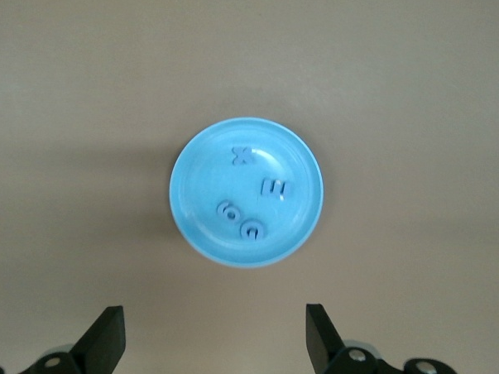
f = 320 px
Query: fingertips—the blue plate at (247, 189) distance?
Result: 27.6 cm
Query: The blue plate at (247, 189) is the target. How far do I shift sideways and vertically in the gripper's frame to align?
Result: right 2.9 cm, up 3.5 cm
